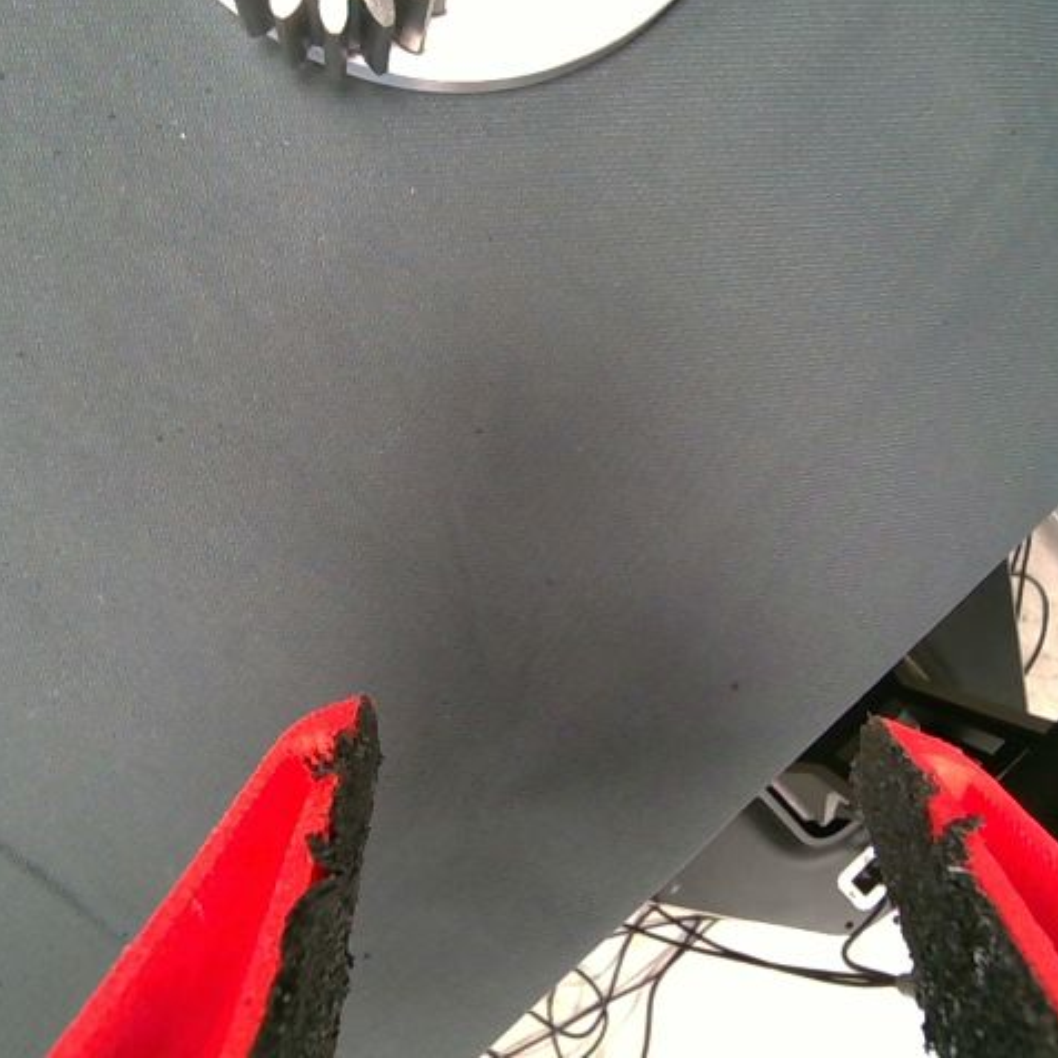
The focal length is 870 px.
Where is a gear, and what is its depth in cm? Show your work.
Location: (338, 23)
Edge pixels: (250, 33), (425, 33)
Span in the image = 425 − 250 = 175 px
Actual span ≈ 3.3 cm
Depth = focal length × actual span / span in the image = 870 × 3.3 / 175 = 16.4 cm
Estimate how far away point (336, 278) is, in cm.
17.5
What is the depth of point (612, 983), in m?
1.185
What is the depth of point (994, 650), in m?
0.922
